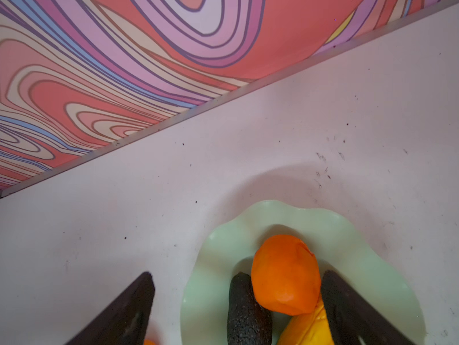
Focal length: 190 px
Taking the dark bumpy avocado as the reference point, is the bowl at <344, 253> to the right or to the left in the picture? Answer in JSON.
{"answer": "right"}
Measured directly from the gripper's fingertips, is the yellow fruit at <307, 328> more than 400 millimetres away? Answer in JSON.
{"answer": false}
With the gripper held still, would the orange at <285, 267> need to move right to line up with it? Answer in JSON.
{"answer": false}
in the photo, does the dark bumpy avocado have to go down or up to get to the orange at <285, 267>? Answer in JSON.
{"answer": "up"}
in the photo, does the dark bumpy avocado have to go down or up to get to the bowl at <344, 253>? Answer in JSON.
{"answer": "up"}
